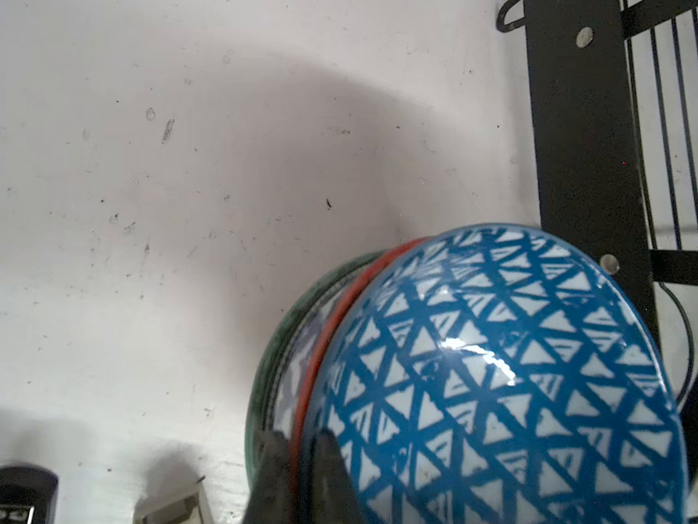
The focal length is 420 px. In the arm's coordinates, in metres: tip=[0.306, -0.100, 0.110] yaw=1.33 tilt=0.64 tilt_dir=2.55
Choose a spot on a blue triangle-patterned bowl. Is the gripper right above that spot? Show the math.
Blue triangle-patterned bowl: pixel (496, 400)
Spot straight below the gripper: (241, 359)
Offset right in the picture ~ 0.076 m
Offset up in the picture ~ -0.003 m
Picture right, in the arm's axes = (cos(yaw), sin(yaw)) = (cos(1.33), sin(1.33)) = (0.238, 0.971)
Picture up, in the arm's axes = (-sin(yaw), cos(yaw)) = (-0.971, 0.238)
Move = offset right * picture right + offset up * picture up = 0.076 * (0.238, 0.971) + (-0.003) * (-0.971, 0.238) = (0.021, 0.073) m
Target = tip + move = (0.306, -0.100) + (0.021, 0.073) = (0.327, -0.027) m
Length of the move = sqrt(0.021**2 + 0.073**2) = 0.076 m
Lined up (within 0.02 m)? 0.076 >= 0.02, so no
